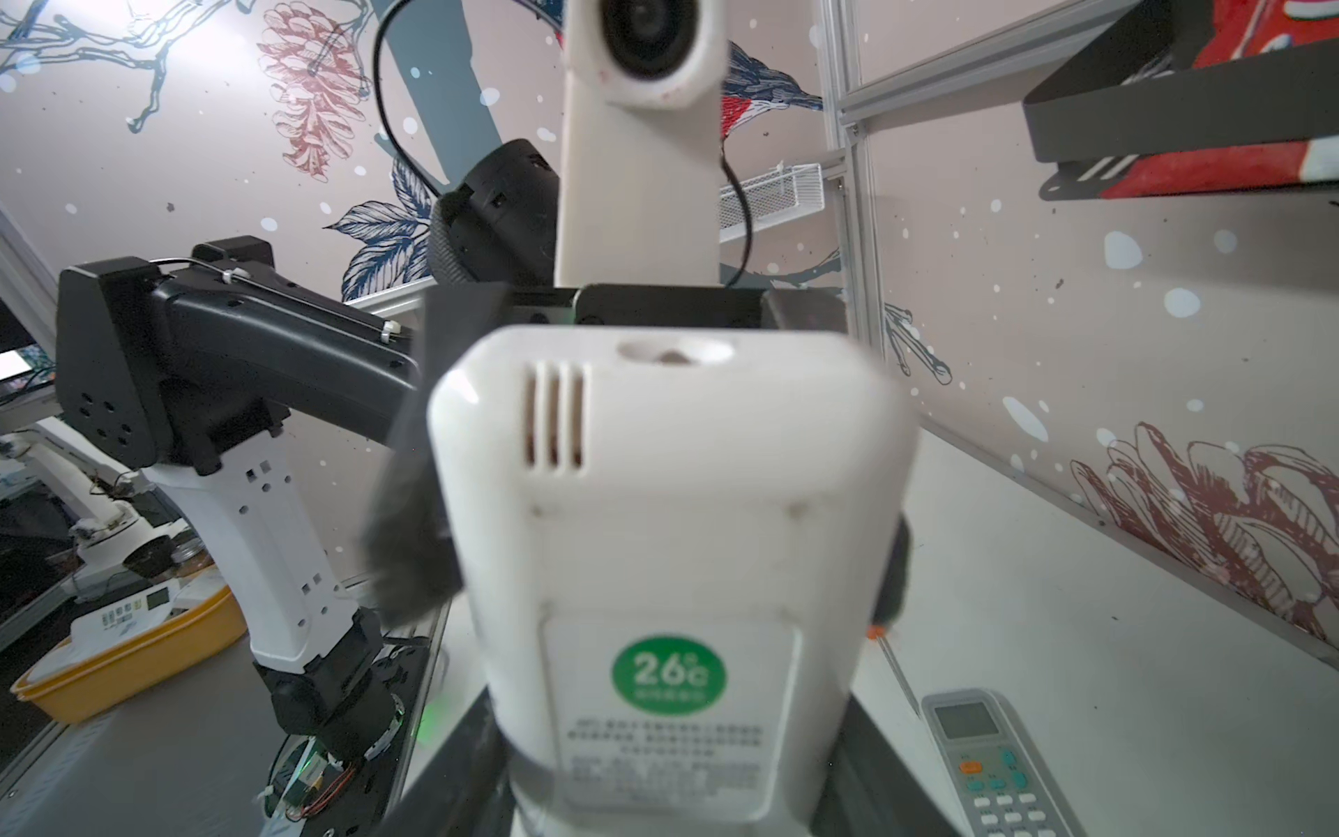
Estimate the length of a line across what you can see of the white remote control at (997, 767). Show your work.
Real span ≈ 5.7 cm
Endpoints: (955, 789), (1030, 752)
Apparent span = √((1030 − 955)² + (789 − 752)²) = 84 px
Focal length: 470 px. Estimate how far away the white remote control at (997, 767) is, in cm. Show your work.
Depth = focal length × real span / apparent span = 470 × 5.7 / 84 = 31.9 cm
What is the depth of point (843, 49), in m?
0.63
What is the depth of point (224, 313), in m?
0.24
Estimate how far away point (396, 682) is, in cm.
53.0
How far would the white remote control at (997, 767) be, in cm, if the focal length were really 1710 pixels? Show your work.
Depth = focal length × real span / apparent span = 1710 × 5.7 / 84 = 116.0 cm
